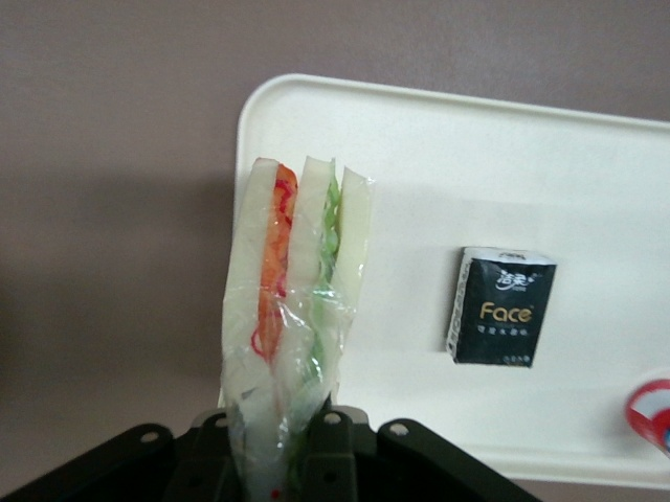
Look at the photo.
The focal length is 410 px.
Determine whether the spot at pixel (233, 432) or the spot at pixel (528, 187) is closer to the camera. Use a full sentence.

Of the spot at pixel (233, 432) and the spot at pixel (528, 187), nearest the camera position is the spot at pixel (233, 432).

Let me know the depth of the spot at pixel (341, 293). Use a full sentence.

In this image, the depth of the spot at pixel (341, 293) is roughly 0.144 m.

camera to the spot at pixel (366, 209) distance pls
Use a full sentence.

Looking through the camera, the spot at pixel (366, 209) is about 0.160 m away.

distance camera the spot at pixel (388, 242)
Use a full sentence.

In this image, the depth of the spot at pixel (388, 242) is roughly 0.275 m.

